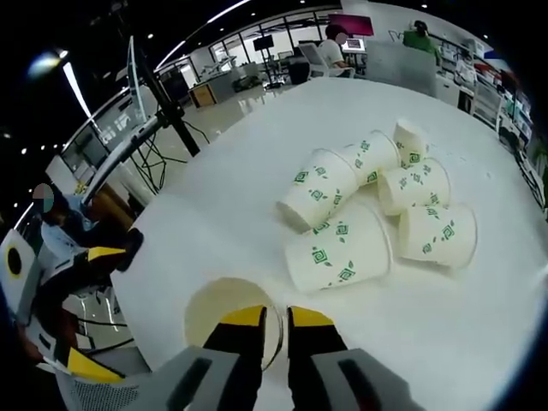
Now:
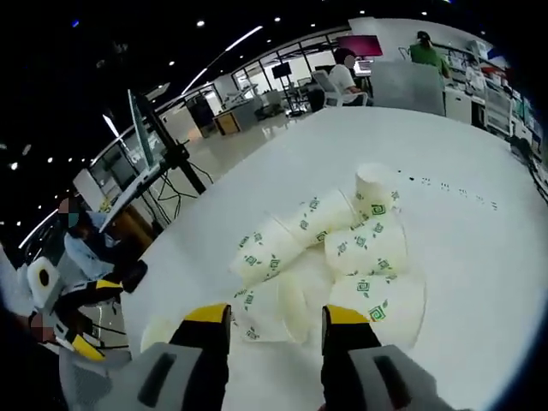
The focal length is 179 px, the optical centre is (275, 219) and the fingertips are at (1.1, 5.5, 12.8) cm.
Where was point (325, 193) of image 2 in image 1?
[372, 137]
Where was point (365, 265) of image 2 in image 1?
[421, 198]
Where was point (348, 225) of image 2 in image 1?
[396, 167]
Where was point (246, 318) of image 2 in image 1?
[342, 253]
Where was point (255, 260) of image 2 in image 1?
[321, 195]
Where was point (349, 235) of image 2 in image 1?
[405, 172]
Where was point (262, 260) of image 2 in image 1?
[328, 195]
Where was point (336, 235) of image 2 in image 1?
[393, 173]
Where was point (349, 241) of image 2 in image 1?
[407, 177]
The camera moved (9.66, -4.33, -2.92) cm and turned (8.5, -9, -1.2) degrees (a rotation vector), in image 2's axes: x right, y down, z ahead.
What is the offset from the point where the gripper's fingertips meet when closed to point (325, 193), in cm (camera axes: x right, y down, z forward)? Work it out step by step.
Match in image 1: (372, 137)
Lens distortion: too large to triangulate
Estimated depth ≈ 21.4 cm
Right of the camera ≈ 6.3 cm
Down from the camera ≈ -3.2 cm
Offset = (right, down, depth) - fingertips = (6.3, -3.2, 21.4) - (1.1, 5.5, 12.8) = (5.2, -8.7, 8.6) cm
Between the fingers? no
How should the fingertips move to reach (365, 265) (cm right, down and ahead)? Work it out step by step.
Match in image 1: (421, 198)
Lens distortion: too large to triangulate
Estimated depth ≈ 15.1 cm
Right of the camera ≈ 8.5 cm
Down from the camera ≈ 4.4 cm
Offset = (right, down, depth) - fingertips = (8.5, 4.4, 15.1) - (1.1, 5.5, 12.8) = (7.4, -1.1, 2.3) cm
Between the fingers? no
